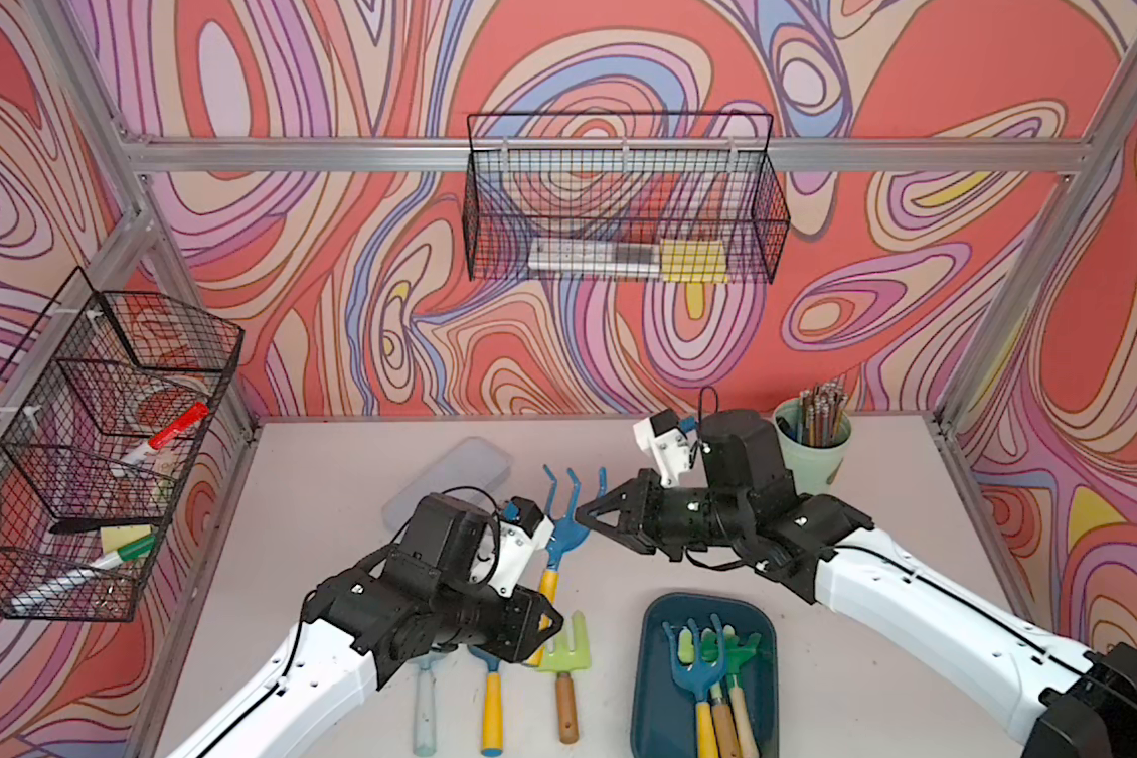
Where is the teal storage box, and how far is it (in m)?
(664, 735), 0.869 m
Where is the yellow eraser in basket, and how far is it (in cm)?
(706, 254), 92.7 cm
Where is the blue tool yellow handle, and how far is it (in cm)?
(699, 676), 92.6 cm
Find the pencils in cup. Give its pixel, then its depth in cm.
(822, 406), 99.5 cm
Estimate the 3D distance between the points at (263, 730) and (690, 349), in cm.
89.2
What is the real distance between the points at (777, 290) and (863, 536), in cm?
61.9
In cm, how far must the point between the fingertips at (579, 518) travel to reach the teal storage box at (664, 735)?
29.2
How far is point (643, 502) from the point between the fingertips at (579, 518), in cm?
11.1
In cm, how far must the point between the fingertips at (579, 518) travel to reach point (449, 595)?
19.4
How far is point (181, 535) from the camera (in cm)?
108.0
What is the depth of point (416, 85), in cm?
87.6
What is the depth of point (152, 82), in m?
0.859
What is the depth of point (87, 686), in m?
0.869
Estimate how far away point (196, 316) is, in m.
0.853
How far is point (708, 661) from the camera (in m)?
0.931
